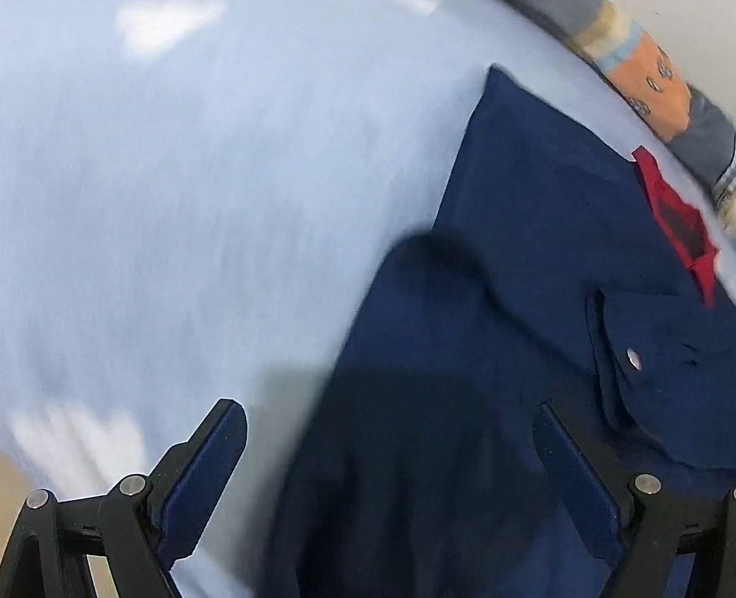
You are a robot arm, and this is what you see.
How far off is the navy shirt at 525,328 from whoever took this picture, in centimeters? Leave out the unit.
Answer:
18.9
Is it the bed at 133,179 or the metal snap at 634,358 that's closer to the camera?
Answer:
bed
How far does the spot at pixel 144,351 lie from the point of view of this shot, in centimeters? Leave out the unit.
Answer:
12.9
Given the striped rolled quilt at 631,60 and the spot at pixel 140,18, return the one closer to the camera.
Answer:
spot at pixel 140,18
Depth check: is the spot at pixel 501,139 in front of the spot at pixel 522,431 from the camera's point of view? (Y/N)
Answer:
N
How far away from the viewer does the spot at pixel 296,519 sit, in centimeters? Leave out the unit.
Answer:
13.4
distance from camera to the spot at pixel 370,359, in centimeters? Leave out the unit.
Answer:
16.4
